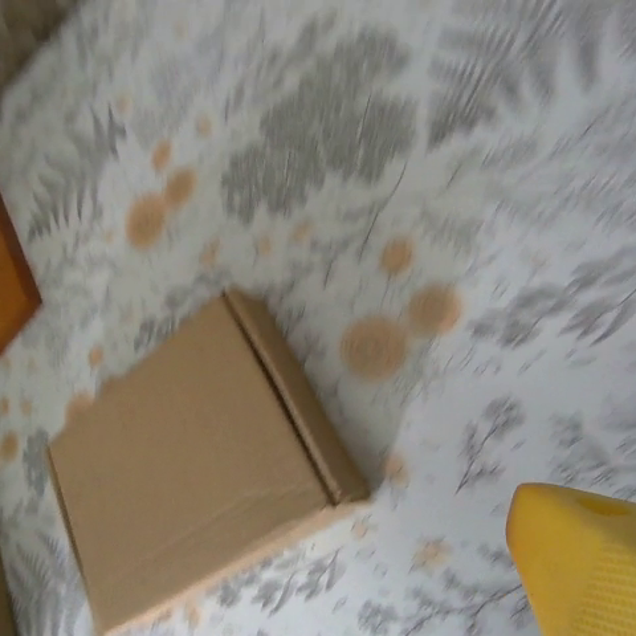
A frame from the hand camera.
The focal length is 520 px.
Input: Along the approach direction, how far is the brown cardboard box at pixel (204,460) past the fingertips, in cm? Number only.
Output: 16.9
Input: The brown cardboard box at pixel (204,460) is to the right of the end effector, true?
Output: No
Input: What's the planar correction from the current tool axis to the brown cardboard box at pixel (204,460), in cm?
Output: left: 2.3, down: 13.1
